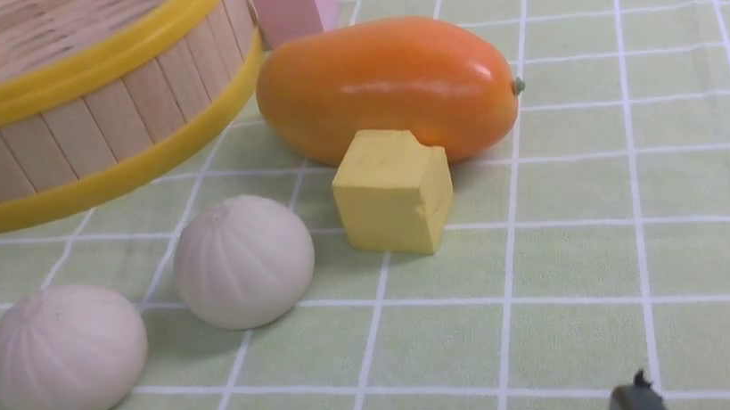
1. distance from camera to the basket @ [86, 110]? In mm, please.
355 mm
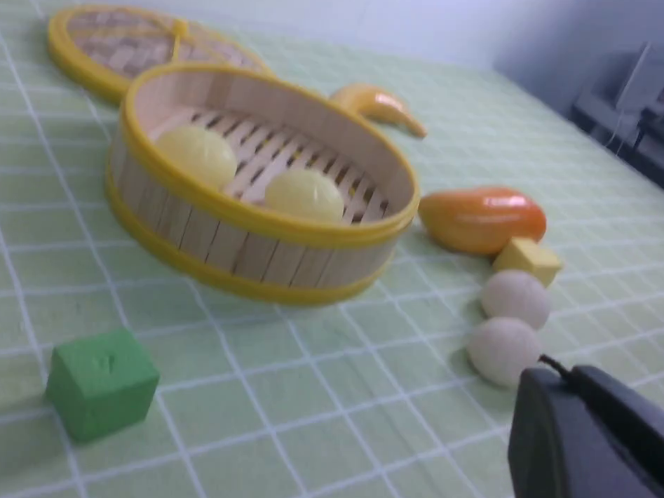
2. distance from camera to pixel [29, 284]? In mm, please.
343 mm
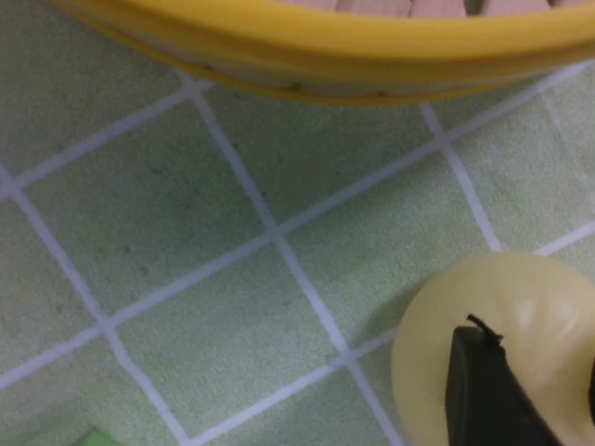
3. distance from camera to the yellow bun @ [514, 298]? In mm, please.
114 mm
